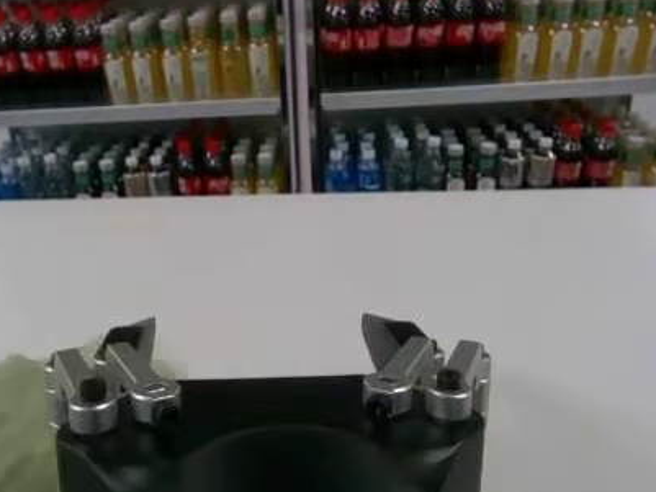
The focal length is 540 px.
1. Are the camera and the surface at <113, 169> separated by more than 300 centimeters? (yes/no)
no
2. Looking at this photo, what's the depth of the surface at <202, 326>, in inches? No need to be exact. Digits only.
15
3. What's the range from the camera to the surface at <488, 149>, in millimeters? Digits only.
1376
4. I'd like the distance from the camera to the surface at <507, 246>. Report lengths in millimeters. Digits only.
469
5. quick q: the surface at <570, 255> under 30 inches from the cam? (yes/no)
yes
